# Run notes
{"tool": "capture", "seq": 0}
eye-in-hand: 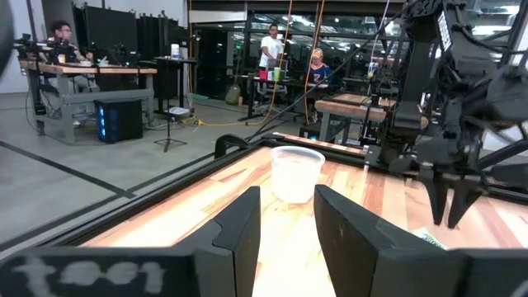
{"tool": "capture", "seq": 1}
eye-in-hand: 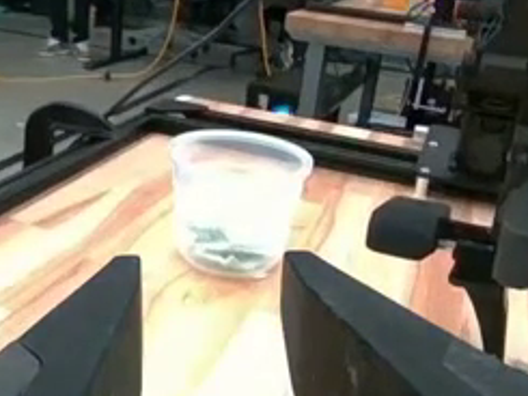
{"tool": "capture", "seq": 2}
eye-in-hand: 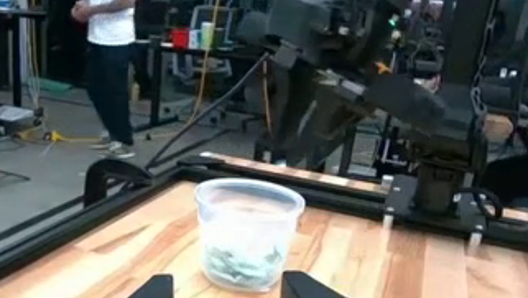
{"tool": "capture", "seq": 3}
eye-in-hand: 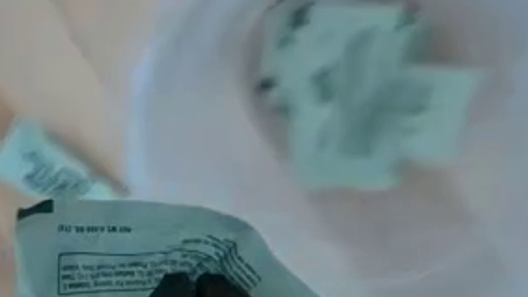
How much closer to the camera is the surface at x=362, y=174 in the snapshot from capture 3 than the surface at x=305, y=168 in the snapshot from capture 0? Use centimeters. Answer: 26cm.
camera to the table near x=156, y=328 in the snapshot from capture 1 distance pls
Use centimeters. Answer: 44cm.
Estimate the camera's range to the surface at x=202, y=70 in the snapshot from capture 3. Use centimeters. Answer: 23cm.
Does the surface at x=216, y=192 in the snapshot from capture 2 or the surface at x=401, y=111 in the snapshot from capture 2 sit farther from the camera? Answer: The surface at x=216, y=192 in the snapshot from capture 2.
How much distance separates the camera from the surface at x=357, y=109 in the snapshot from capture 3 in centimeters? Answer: 22cm.
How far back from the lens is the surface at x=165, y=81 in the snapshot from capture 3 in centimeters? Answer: 23cm.
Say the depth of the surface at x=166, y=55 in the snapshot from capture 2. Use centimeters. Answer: 441cm.
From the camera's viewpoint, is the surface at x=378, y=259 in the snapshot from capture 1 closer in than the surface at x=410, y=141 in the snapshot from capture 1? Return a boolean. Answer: True
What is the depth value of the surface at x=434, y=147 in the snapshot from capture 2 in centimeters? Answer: 71cm.
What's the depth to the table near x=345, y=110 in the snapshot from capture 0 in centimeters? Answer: 172cm.
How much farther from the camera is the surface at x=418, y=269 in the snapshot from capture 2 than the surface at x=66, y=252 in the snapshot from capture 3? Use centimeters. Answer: 50cm.
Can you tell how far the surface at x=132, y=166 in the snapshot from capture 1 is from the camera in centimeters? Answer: 70cm.
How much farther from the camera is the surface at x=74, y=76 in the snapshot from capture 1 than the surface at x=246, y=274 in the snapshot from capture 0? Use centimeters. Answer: 399cm.
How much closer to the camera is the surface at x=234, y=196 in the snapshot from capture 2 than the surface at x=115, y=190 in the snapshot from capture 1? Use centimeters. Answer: 10cm.
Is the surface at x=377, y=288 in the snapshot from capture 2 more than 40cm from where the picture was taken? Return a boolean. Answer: True
